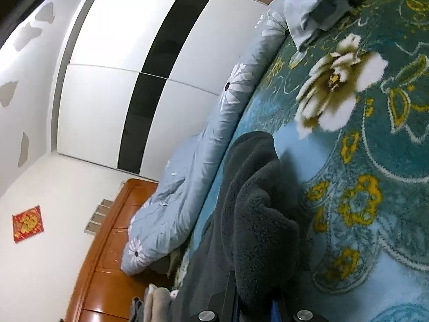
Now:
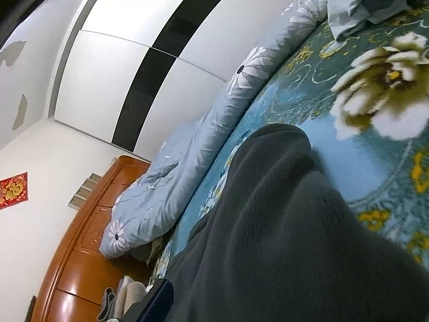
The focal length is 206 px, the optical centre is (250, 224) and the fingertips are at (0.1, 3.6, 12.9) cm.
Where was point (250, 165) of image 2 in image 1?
[231, 169]
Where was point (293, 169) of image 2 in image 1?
[255, 165]
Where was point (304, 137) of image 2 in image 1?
[269, 138]
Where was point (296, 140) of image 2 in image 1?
[261, 142]
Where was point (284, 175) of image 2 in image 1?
[249, 171]
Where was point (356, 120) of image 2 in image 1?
[310, 122]
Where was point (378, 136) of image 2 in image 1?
[322, 131]
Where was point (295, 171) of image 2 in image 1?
[256, 167]
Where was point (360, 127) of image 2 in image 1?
[312, 126]
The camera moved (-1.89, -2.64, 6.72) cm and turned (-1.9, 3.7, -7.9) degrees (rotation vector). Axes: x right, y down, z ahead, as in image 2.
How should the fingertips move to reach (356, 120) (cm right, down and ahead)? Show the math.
Match in image 1: (310, 122)
Lens distortion: too large to triangulate
Depth by eye ≈ 14.2 cm
Right of the camera ≈ 9.0 cm
Down from the camera ≈ -8.8 cm
From the fingertips = (right, down, depth) − fingertips = (9.0, -8.8, 14.2) − (0.1, 3.6, 12.9) = (8.9, -12.4, 1.3) cm
Between the fingers? no
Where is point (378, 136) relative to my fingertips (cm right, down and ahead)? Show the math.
Match in image 1: (322, 131)
Lens distortion: too large to triangulate
Depth by eye ≈ 11.7 cm
Right of the camera ≈ 9.3 cm
Down from the camera ≈ -6.4 cm
From the fingertips = (right, down, depth) − fingertips = (9.3, -6.4, 11.7) − (0.1, 3.6, 12.9) = (9.2, -10.0, -1.2) cm
Between the fingers? no
